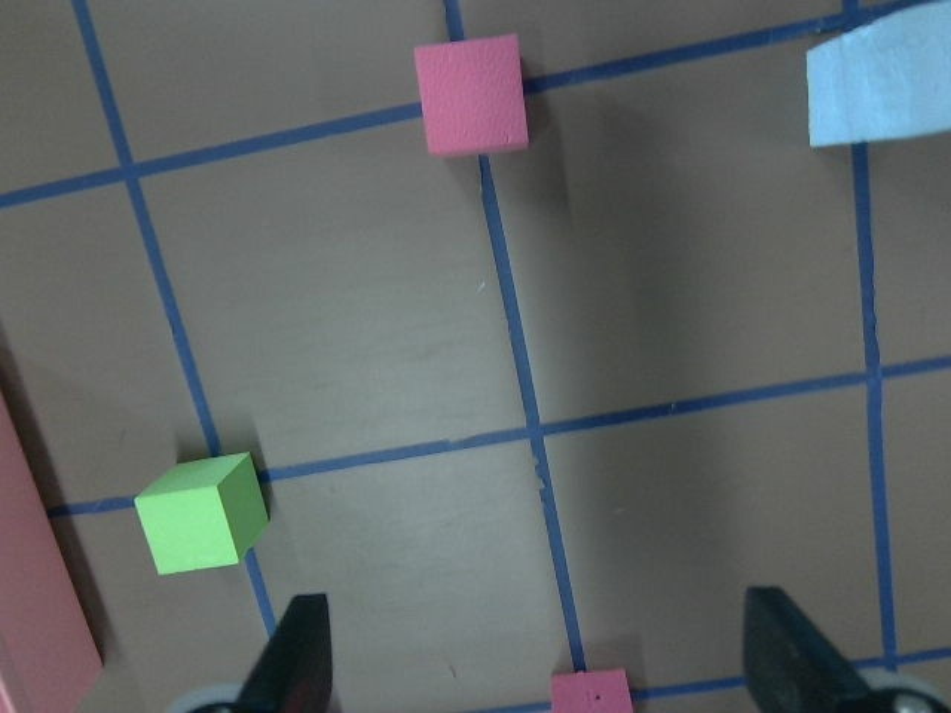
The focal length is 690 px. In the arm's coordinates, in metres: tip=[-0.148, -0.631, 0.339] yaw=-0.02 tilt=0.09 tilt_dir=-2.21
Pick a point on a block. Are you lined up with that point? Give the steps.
Block: at (470, 80)
Where the gripper would land: (525, 350)
Error right in the image ~ -0.030 m
Error up in the image ~ 0.169 m
Image right, in the arm's axes = (cos(yaw), sin(yaw)) = (cos(-0.02), sin(-0.02)) = (1.000, -0.020)
Image up, in the arm's axes = (-sin(yaw), cos(yaw)) = (0.020, 1.000)
Move = error right * image right + error up * image up = -0.030 * (1.000, -0.020) + 0.169 * (0.020, 1.000) = (-0.027, 0.170) m
Target = tip + move = (-0.148, -0.631) + (-0.027, 0.170) = (-0.175, -0.461) m
Length of the move = sqrt((-0.027)**2 + 0.170**2) = 0.172 m
Lined up (within 0.02 m)? 0.172 >= 0.02, so no
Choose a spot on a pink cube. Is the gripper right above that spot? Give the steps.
Pink cube: at (599, 691)
Where the gripper would land: (525, 350)
Error right in the image ~ 0.055 m
Error up in the image ~ -0.265 m
Image right, in the arm's axes = (cos(yaw), sin(yaw)) = (cos(-0.02), sin(-0.02)) = (1.000, -0.020)
Image up, in the arm's axes = (-sin(yaw), cos(yaw)) = (0.020, 1.000)
Move = error right * image right + error up * image up = 0.055 * (1.000, -0.020) + (-0.265) * (0.020, 1.000) = (0.050, -0.266) m
Target = tip + move = (-0.148, -0.631) + (0.050, -0.266) = (-0.098, -0.897) m
Length of the move = sqrt(0.050**2 + (-0.266)**2) = 0.271 m
Lined up (within 0.02 m)? 0.271 >= 0.02, so no
